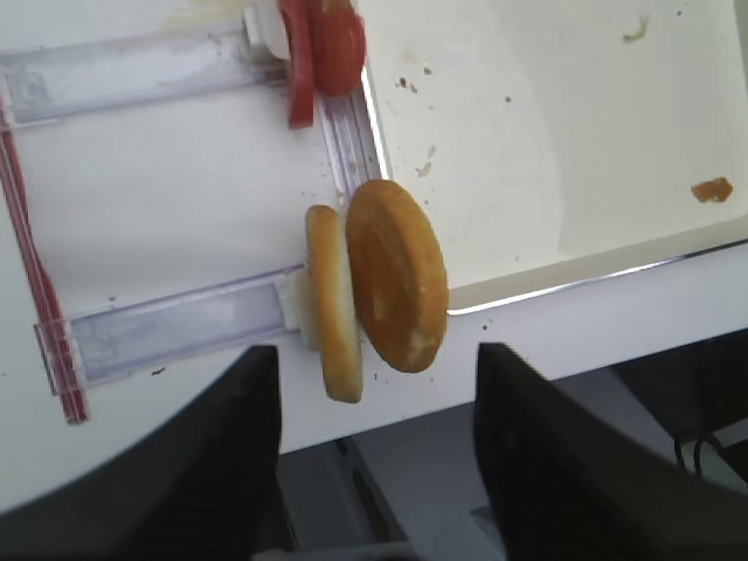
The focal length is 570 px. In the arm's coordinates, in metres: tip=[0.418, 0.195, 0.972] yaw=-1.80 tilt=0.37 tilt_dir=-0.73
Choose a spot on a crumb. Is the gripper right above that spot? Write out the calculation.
Crumb: at (718, 189)
Where the gripper would land: (326, 310)
Gap right in the image ≈ 0.256 m
Gap up in the image ≈ 0.055 m
Image right, in the arm's axes = (cos(yaw), sin(yaw)) = (cos(-1.80), sin(-1.80)) = (-0.227, -0.974)
Image up, in the arm's axes = (-sin(yaw), cos(yaw)) = (0.974, -0.227)
Move = gap right × image right + gap up × image up = 0.256 × (-0.227, -0.974) + 0.055 × (0.974, -0.227) = (-0.005, -0.262) m
Target = tip + move = (0.418, 0.195) + (-0.005, -0.262) = (0.413, -0.067) m
Length of the move = √((-0.005)² + (-0.262)²) = 0.262 m
Lined up (within 0.02 m)? 0.262 ≥ 0.02, so no
